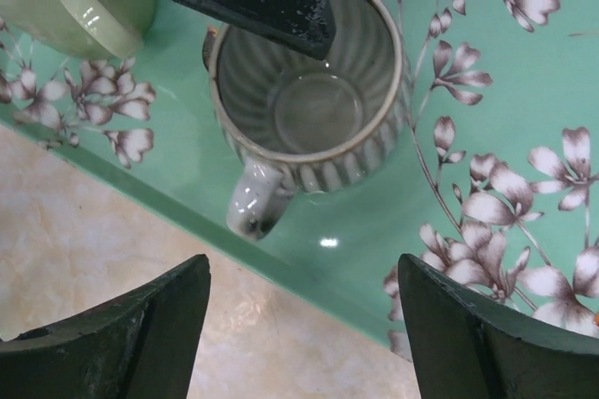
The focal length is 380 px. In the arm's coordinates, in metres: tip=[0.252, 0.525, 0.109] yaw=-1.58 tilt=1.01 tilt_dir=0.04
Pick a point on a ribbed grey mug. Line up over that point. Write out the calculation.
Ribbed grey mug: at (312, 114)
Where the gripper would land: (316, 261)
Gap right in the image ~ -0.002 m
Gap up in the image ~ 0.092 m
Image right, in the arm's axes = (cos(yaw), sin(yaw)) = (cos(-1.58), sin(-1.58)) = (-0.009, -1.000)
Image up, in the arm's axes = (-sin(yaw), cos(yaw)) = (1.000, -0.009)
Move = gap right * image right + gap up * image up = -0.002 * (-0.009, -1.000) + 0.092 * (1.000, -0.009) = (0.092, 0.001) m
New position = tip + move = (0.252, 0.525) + (0.092, 0.001) = (0.344, 0.526) m
Distance to move = sqrt(0.092**2 + 0.001**2) = 0.092 m
Lined up before the move (within 0.02 m)? 0.092 >= 0.02, so no
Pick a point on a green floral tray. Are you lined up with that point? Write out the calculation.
Green floral tray: at (528, 194)
Where the gripper would land: (316, 261)
Gap right in the image ~ 0.129 m
Gap up in the image ~ 0.039 m
Image right, in the arm's axes = (cos(yaw), sin(yaw)) = (cos(-1.58), sin(-1.58)) = (-0.009, -1.000)
Image up, in the arm's axes = (-sin(yaw), cos(yaw)) = (1.000, -0.009)
Move = gap right * image right + gap up * image up = 0.129 * (-0.009, -1.000) + 0.039 * (1.000, -0.009) = (0.038, -0.129) m
New position = tip + move = (0.252, 0.525) + (0.038, -0.129) = (0.290, 0.396) m
Distance to move = sqrt(0.038**2 + (-0.129)**2) = 0.134 m
Lined up (within 0.02 m)? 0.134 >= 0.02, so no
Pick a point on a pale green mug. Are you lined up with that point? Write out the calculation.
Pale green mug: at (91, 29)
Where the gripper would land: (316, 261)
Gap right in the image ~ -0.101 m
Gap up in the image ~ 0.107 m
Image right, in the arm's axes = (cos(yaw), sin(yaw)) = (cos(-1.58), sin(-1.58)) = (-0.009, -1.000)
Image up, in the arm's axes = (-sin(yaw), cos(yaw)) = (1.000, -0.009)
Move = gap right * image right + gap up * image up = -0.101 * (-0.009, -1.000) + 0.107 * (1.000, -0.009) = (0.108, 0.100) m
New position = tip + move = (0.252, 0.525) + (0.108, 0.100) = (0.360, 0.625) m
Distance to move = sqrt(0.108**2 + 0.100**2) = 0.147 m
Lined up (within 0.02 m)? 0.147 >= 0.02, so no
